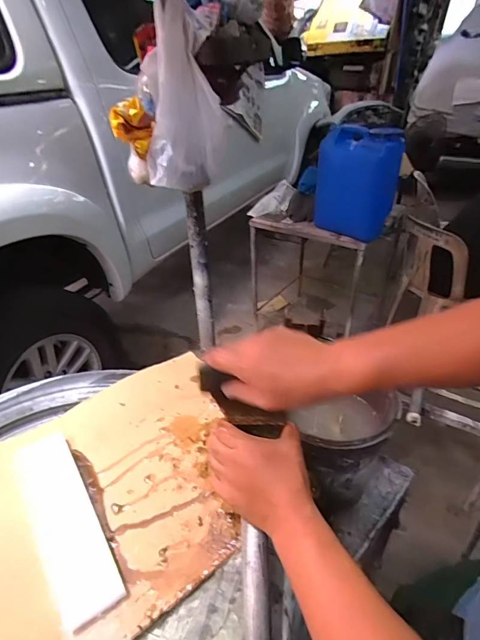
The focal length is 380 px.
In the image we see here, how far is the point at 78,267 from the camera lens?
1.966 metres

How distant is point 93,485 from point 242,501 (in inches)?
10.78

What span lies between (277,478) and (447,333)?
23.2cm

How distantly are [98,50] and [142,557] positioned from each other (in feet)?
5.465

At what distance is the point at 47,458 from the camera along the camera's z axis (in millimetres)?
594

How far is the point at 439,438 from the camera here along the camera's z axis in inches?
68.82

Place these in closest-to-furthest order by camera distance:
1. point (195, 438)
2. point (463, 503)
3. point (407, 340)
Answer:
1. point (407, 340)
2. point (195, 438)
3. point (463, 503)

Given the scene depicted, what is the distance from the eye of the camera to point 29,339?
137.4cm

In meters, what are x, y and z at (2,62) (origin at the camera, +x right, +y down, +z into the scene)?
(-0.724, -0.779, 1.200)

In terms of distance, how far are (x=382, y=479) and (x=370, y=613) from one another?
0.517m

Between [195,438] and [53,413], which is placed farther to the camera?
[53,413]

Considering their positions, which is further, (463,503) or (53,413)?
(463,503)

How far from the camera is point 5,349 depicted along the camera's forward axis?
1.303 meters

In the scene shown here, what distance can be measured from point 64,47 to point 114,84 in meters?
0.207

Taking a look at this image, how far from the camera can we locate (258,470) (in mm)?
414

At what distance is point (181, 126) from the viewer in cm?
91.0

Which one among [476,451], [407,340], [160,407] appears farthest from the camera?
[476,451]

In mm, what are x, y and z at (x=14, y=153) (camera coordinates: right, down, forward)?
(-746, -546, 1281)

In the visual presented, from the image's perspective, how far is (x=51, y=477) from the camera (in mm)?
567

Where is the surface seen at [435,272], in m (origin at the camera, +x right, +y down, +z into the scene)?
(0.973, -0.226, 1.924)

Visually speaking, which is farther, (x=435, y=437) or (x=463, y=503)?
(x=435, y=437)

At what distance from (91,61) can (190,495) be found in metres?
1.589

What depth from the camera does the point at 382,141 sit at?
1.491 meters
